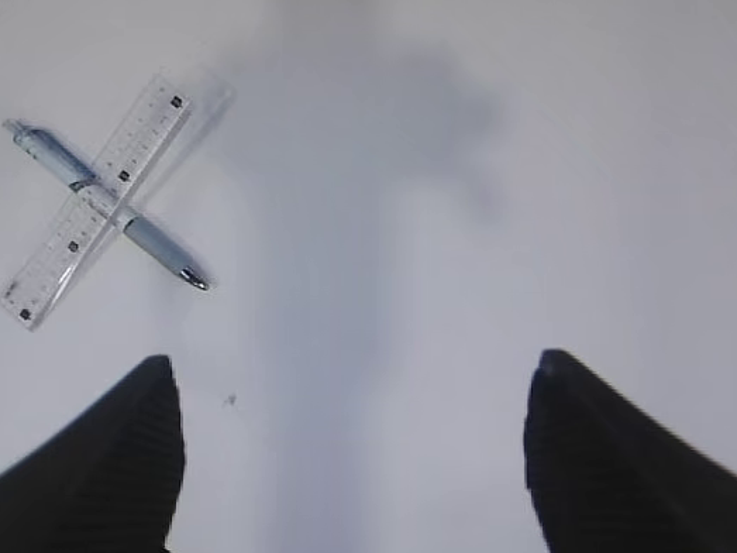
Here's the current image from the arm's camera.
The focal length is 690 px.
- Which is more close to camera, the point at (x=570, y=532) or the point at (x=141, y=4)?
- the point at (x=570, y=532)
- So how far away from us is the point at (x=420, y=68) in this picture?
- roughly 36.1cm
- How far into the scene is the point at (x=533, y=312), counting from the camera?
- roughly 35.9cm
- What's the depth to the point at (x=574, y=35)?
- roughly 35.1cm
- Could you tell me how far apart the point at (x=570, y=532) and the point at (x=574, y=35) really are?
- roughly 30.4cm
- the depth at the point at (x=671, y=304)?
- roughly 35.1cm
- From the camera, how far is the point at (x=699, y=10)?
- roughly 34.4cm
